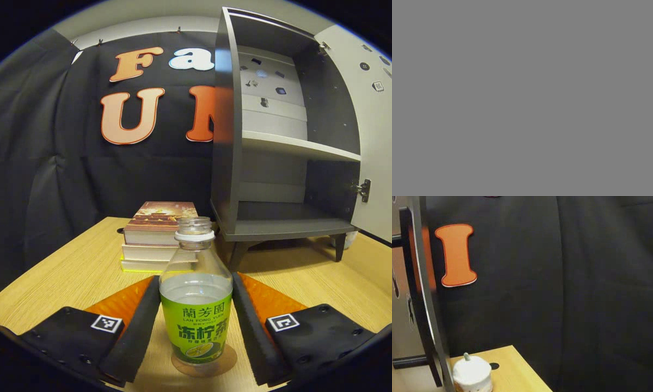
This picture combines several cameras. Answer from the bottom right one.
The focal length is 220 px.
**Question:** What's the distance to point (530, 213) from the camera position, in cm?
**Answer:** 44.7 centimetres

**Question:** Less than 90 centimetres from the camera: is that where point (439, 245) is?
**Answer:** yes

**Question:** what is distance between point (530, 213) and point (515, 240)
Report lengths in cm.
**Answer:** 8.0 centimetres

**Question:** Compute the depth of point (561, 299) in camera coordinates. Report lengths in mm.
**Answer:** 515 millimetres

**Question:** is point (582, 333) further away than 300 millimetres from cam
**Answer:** yes

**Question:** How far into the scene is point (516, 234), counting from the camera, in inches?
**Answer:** 17.5 inches

